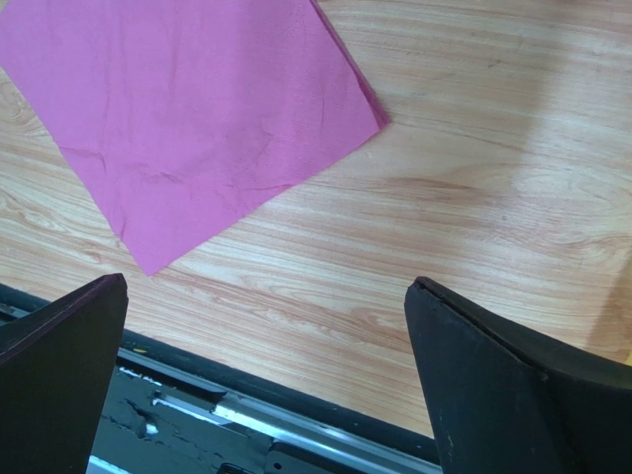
[request] How distant is the napkin at (180,110) from the spot at pixel (552,418)?
Options: 0.840 metres | 0.467 metres | 0.260 metres
[reply] 0.260 metres
[request] From the camera's point of view, is the napkin at (180,110) more than 0.1 metres away?
Options: Yes | No
[reply] Yes
[request] What's the z-distance of the spot at pixel (246,295) from the camera?
Options: 0.698 metres | 0.322 metres | 1.511 metres | 3.274 metres
[reply] 0.322 metres
[request] Could you estimate how far the spot at pixel (562,19) is from the camera?
Options: 0.356 metres | 0.134 metres | 0.219 metres
[reply] 0.219 metres
[request] What's farther from the viewpoint: the spot at pixel (552,418) or the spot at pixel (542,10)?
Options: the spot at pixel (552,418) | the spot at pixel (542,10)
[reply] the spot at pixel (542,10)
[request] distance from camera to the spot at pixel (42,289)?
Options: 0.173 metres | 0.381 metres
[reply] 0.381 metres
[request] Is the separation between the spot at pixel (571,306) and the camera under 0.1 metres?
Options: Yes | No
[reply] No
